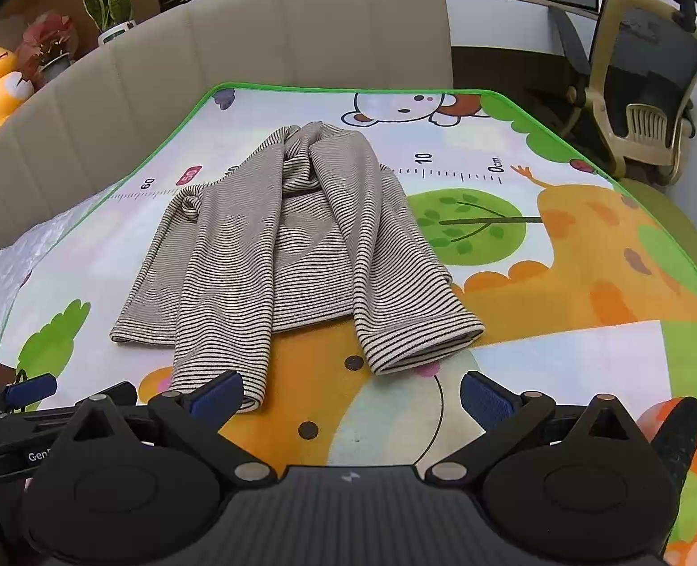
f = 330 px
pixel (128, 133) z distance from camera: 563 millimetres
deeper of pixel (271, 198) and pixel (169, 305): pixel (271, 198)
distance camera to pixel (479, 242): 297 millimetres
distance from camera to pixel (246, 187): 364 millimetres
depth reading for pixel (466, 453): 60 millimetres
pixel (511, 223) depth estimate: 310 millimetres
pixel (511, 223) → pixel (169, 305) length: 350 millimetres
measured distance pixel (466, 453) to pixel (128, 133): 803 millimetres
